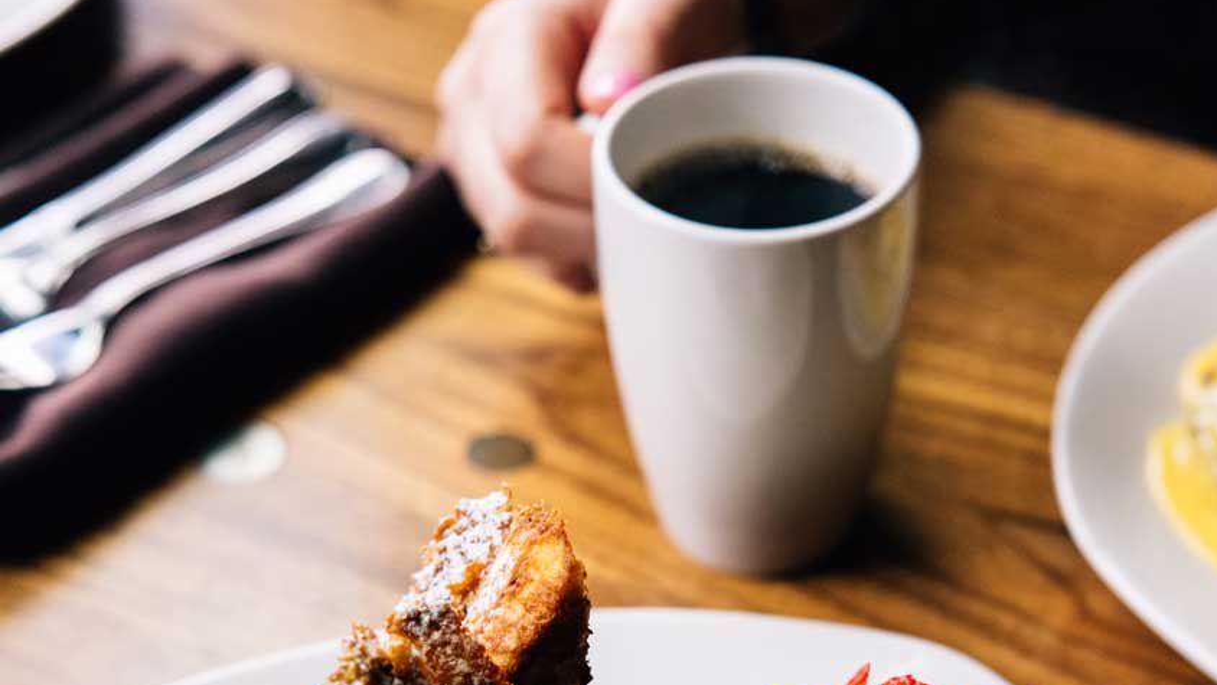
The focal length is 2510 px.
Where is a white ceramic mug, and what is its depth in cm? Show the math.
Location: (756, 309)
Opposite edges: (751, 568), (760, 58)
Span in pixels = sqrt((760 - 751)^2 + (568 - 58)^2) = 510 px
True span ≈ 13.0 cm
Depth = focal length * true span / span in pixels = 2510 * 13.0 / 510 = 64.0 cm
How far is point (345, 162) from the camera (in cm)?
78.5
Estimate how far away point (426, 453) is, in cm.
71.5
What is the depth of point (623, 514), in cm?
69.7
